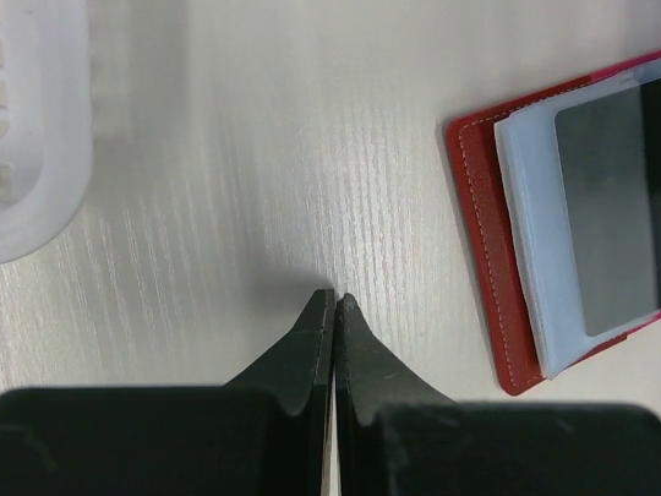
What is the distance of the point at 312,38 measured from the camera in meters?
0.14

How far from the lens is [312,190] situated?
144mm

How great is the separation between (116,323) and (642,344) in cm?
20.2

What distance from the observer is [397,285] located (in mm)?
159

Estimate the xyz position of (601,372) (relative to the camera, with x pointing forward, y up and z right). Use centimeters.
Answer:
(19.4, -5.1, 11.1)

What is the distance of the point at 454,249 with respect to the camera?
163mm

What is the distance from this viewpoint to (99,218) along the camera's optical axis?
12.8 cm

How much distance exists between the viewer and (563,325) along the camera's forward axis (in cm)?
17.1

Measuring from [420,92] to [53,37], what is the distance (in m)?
0.10

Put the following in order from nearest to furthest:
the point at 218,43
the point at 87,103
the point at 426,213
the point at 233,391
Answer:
the point at 233,391 < the point at 87,103 < the point at 218,43 < the point at 426,213

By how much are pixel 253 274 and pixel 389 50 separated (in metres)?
0.08

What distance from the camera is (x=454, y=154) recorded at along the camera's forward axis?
0.15 metres

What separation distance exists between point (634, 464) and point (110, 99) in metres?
0.13

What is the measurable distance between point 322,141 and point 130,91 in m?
0.05

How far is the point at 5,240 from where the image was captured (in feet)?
0.28

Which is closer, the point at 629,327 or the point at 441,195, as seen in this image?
the point at 441,195

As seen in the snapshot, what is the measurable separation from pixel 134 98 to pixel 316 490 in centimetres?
10.7

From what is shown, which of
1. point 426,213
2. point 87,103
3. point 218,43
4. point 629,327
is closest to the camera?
point 87,103

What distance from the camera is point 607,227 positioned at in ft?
0.56

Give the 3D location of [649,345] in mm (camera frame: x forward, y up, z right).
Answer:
(200, -41, 134)

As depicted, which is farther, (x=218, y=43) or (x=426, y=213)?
(x=426, y=213)

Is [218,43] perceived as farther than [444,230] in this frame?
No

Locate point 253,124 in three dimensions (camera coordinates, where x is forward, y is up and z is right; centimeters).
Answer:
(13.6, 3.5, -2.2)
